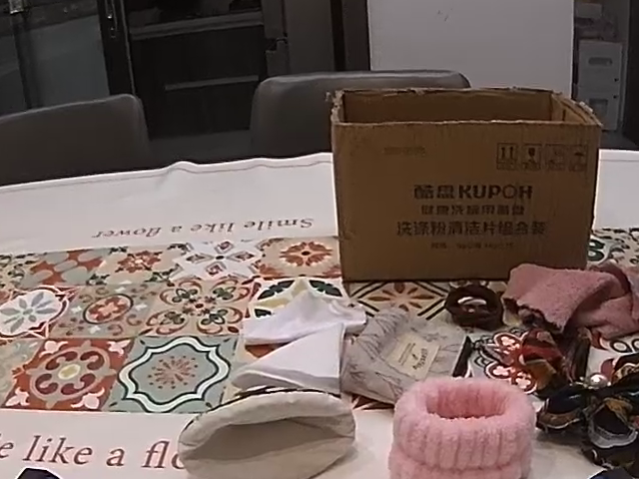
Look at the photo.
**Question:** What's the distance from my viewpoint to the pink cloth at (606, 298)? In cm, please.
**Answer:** 48.1 centimetres

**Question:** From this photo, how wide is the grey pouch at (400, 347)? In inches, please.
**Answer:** 3.0 inches

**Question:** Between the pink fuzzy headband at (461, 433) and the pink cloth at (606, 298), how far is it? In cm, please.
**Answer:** 24.0 centimetres

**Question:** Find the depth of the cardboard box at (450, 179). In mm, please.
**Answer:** 512 millimetres

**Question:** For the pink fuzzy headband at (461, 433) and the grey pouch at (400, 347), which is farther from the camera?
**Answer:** the grey pouch

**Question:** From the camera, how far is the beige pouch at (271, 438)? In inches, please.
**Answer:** 14.4 inches

